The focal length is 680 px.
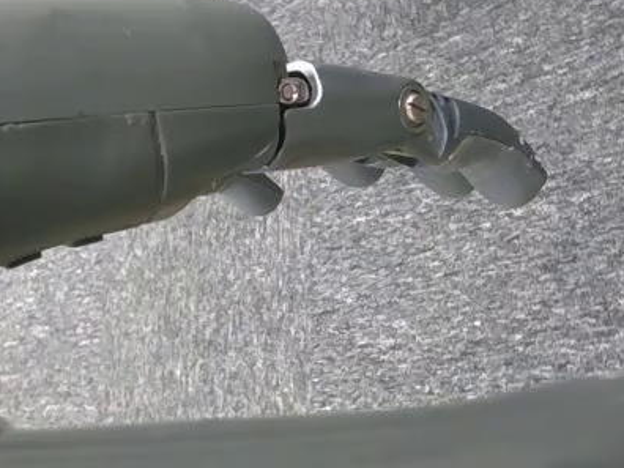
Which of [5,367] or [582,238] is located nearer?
[582,238]

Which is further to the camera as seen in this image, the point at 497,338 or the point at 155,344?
the point at 155,344

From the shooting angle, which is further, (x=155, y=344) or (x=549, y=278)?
(x=155, y=344)

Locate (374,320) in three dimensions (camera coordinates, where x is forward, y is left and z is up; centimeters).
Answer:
(49.0, -4.5, -6.4)

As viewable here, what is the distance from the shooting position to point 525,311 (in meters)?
0.43

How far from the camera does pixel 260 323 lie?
21.49 inches

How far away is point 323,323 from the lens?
51.4 centimetres

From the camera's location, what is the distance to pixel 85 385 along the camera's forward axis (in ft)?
2.12

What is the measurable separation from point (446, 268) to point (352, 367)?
0.10m

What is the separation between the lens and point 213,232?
577 mm

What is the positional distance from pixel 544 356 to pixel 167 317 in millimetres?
326

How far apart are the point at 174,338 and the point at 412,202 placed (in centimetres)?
24.8

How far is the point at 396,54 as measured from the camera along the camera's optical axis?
0.51m

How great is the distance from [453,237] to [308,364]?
0.15m

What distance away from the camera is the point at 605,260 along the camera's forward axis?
1.348 ft

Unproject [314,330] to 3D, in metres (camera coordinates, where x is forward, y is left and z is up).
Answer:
(0.518, -0.002, -0.074)

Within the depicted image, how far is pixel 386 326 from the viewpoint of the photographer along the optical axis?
0.48 meters

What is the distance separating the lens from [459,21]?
0.49m

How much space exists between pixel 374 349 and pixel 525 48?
23.0 cm

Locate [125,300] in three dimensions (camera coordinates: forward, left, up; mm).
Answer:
(626, 172, -62)

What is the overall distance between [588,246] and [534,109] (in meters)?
0.10
